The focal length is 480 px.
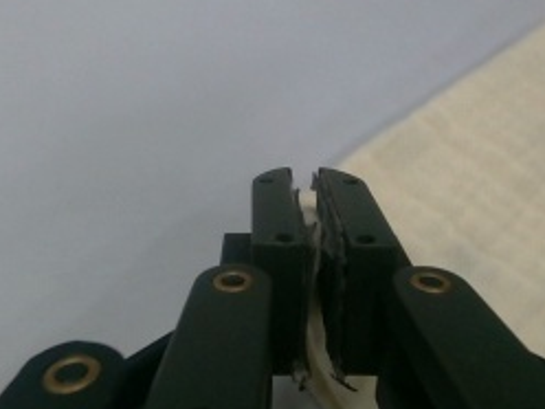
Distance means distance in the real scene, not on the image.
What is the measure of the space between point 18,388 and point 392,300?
55mm

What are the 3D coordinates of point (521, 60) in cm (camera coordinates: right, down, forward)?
(8.4, -4.8, 16.1)

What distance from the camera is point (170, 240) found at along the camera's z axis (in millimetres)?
122

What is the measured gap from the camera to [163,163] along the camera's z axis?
13.3 centimetres

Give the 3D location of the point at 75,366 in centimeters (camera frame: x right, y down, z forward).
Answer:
(-2.7, 2.2, 6.4)

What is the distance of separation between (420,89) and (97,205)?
0.338ft

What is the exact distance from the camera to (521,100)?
15.3cm

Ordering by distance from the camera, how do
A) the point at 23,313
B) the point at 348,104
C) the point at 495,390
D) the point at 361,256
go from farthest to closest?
1. the point at 348,104
2. the point at 23,313
3. the point at 361,256
4. the point at 495,390

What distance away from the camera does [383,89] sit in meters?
0.151

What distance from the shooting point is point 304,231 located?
3.45 inches

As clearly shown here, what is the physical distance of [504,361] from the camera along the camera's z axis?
0.061 metres

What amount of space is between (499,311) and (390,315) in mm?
38

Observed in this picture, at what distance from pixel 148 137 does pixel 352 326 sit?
0.276 feet

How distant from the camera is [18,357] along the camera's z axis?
4.13 inches

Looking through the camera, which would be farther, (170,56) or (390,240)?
(170,56)

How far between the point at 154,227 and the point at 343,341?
6.1cm

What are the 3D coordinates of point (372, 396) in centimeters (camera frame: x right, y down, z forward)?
(1.9, 3.6, 8.8)

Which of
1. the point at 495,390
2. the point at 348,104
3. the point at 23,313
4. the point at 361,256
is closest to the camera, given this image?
the point at 495,390

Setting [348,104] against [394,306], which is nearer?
[394,306]

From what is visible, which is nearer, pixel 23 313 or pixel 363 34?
pixel 23 313

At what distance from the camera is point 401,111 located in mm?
147

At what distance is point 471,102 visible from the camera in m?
0.151

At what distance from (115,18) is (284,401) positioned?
0.441ft
